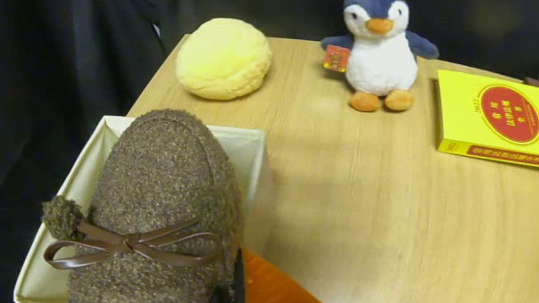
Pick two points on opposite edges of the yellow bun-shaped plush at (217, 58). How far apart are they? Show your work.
Physical size ≈ 15.6 cm
Edge pixels: (180, 47), (267, 73)
Size in the image = sqrt((267 - 180)^2 + (73 - 47)^2) = 91 px
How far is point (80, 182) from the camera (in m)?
0.289
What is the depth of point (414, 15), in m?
0.501
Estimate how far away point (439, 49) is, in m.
0.528
